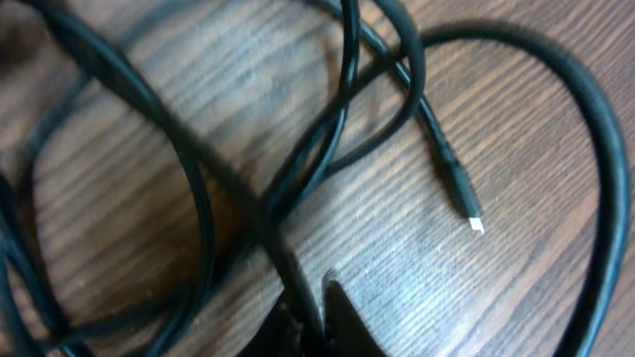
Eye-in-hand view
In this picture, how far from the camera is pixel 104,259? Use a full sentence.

Pixel 104,259 appears at a camera distance of 4.3 in.

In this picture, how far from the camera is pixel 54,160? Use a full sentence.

Pixel 54,160 appears at a camera distance of 4.1 in.

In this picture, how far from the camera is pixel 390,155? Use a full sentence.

Pixel 390,155 appears at a camera distance of 4.9 in.

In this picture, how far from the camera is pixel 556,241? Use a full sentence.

Pixel 556,241 appears at a camera distance of 5.7 in.

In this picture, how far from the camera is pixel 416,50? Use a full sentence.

Pixel 416,50 appears at a camera distance of 4.7 in.

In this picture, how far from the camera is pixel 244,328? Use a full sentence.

Pixel 244,328 appears at a camera distance of 4.8 in.

